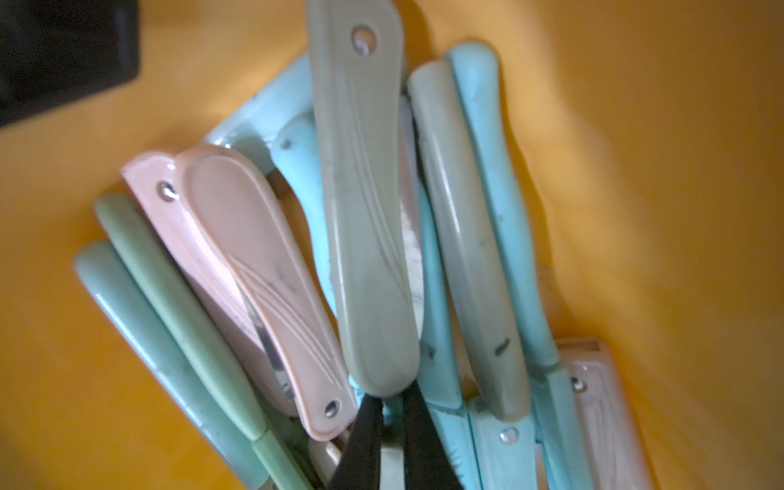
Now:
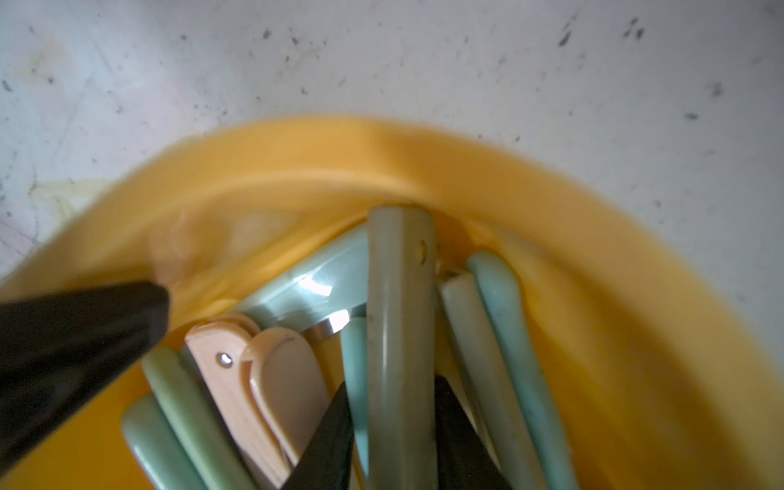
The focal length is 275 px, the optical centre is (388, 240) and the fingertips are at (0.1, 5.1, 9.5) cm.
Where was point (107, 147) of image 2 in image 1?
out of view
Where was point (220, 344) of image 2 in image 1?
[158, 172]
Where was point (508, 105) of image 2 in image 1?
out of view
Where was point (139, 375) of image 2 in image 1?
[92, 220]
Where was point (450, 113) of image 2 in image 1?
out of view
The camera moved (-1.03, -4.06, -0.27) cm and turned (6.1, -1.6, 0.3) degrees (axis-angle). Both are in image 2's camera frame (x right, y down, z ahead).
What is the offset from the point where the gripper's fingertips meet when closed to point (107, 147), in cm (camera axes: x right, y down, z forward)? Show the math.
Same point in image 1: out of view, so can't triangulate
Depth ≈ 10.6 cm
Right of the camera ≈ -10.9 cm
Down from the camera ≈ -3.4 cm
From the fingertips = (right, down, depth) − fingertips = (-10.9, -3.4, 10.6) − (0.1, 5.1, 9.5) = (-11.0, -8.5, 1.1) cm
Between the fingers? no
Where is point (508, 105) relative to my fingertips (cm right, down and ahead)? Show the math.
Same point in image 1: out of view, so can't triangulate
Depth ≈ 8.1 cm
Right of the camera ≈ 3.5 cm
Down from the camera ≈ -3.7 cm
From the fingertips = (right, down, depth) − fingertips = (3.5, -3.7, 8.1) − (0.1, 5.1, 9.5) = (3.4, -8.8, -1.4) cm
Between the fingers? no
